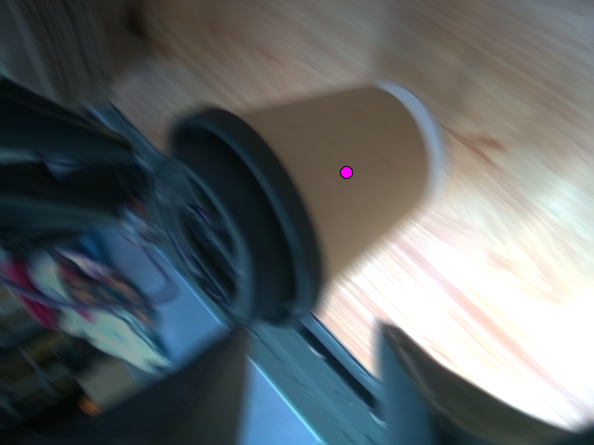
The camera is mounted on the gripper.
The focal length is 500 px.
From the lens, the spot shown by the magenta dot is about 17 centimetres away.
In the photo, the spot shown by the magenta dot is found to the right of the gripper.
